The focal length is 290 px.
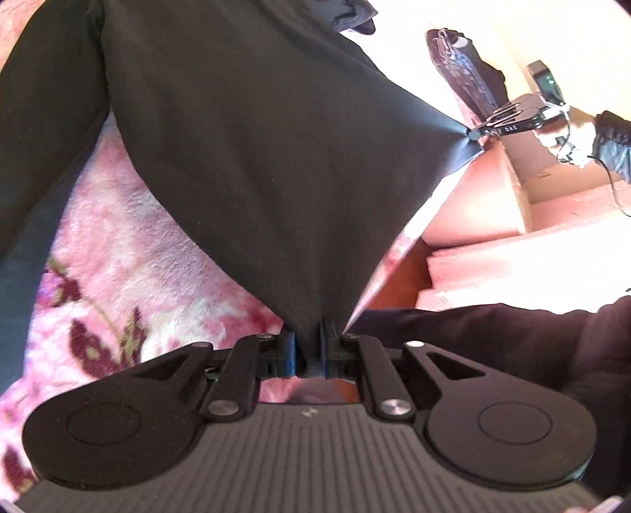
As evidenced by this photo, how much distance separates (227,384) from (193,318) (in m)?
0.147

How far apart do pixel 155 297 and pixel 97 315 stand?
0.151 ft

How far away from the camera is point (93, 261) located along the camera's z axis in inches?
6.29

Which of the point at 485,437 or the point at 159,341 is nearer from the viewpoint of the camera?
the point at 485,437

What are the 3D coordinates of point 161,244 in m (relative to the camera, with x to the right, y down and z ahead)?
(-0.112, -0.013, 0.194)

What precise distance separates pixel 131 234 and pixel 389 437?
20.2cm

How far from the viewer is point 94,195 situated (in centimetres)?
16.4

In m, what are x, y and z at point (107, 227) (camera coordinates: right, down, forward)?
(-0.147, -0.024, 0.168)

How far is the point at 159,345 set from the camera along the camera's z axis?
18.1 centimetres

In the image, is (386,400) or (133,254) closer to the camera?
(386,400)

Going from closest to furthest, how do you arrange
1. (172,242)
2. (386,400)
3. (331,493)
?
(331,493), (386,400), (172,242)

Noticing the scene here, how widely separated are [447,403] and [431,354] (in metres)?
0.027

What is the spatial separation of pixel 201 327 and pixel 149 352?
0.045m

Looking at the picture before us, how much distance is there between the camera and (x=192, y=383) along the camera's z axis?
7.0 centimetres

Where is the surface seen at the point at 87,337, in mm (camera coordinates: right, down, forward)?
(-153, 51, 148)

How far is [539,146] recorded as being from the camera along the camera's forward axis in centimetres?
102.7

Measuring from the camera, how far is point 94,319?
0.155 m

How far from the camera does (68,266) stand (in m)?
0.147

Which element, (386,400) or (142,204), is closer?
(386,400)

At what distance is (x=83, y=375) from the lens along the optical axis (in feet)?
0.462

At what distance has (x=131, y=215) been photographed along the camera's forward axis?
0.181m

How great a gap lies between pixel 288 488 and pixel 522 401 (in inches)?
2.34

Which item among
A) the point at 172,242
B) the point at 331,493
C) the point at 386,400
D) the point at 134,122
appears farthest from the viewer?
the point at 172,242
